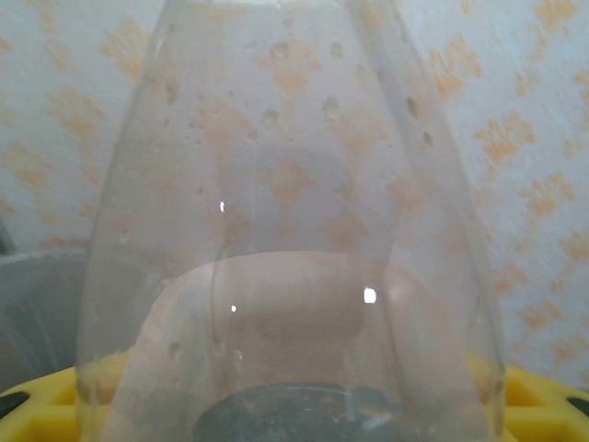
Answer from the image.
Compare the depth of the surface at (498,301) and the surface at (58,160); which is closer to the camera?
The surface at (58,160).
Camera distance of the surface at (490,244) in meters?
0.429 m.
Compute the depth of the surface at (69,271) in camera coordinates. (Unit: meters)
0.387 m.
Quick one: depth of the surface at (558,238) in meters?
0.421 m.
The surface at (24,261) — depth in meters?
0.376 m.
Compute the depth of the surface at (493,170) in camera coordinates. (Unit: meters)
0.376 m.
